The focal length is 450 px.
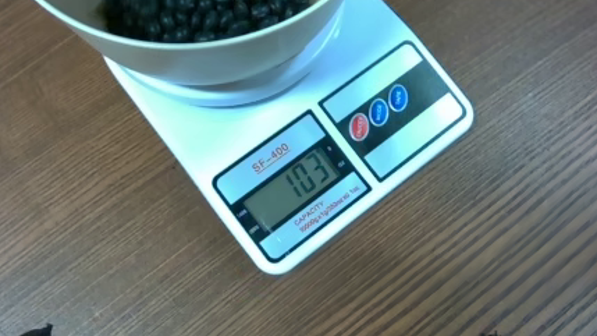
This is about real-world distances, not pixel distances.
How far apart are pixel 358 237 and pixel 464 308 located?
0.07 metres

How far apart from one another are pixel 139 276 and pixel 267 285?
0.231 feet

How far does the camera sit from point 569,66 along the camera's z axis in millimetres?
297

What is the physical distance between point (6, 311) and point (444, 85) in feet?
0.89

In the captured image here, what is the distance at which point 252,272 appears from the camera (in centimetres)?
24.5

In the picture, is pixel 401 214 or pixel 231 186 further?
pixel 401 214

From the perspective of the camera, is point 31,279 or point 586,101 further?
point 586,101

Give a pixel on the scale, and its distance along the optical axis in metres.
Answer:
[390,134], 0.255 metres

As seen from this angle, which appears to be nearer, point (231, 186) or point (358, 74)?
point (231, 186)

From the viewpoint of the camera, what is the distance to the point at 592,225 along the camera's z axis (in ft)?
0.87

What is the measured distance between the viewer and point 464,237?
0.848ft

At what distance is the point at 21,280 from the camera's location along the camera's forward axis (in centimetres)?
23.6

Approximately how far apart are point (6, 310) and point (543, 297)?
29.4 cm

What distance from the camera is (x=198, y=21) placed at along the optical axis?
22.7 cm

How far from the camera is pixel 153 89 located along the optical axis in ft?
0.81

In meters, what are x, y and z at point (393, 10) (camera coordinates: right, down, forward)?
(0.061, -0.101, 0.301)

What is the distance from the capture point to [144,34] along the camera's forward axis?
0.23 m

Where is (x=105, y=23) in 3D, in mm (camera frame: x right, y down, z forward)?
(-99, -74, 231)
